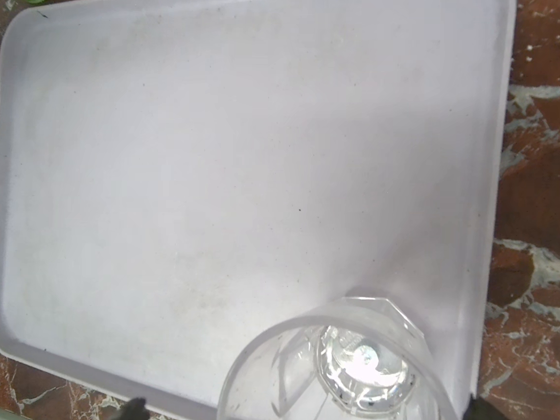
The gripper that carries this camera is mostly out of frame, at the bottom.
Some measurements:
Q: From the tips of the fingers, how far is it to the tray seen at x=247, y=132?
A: About 17 cm.
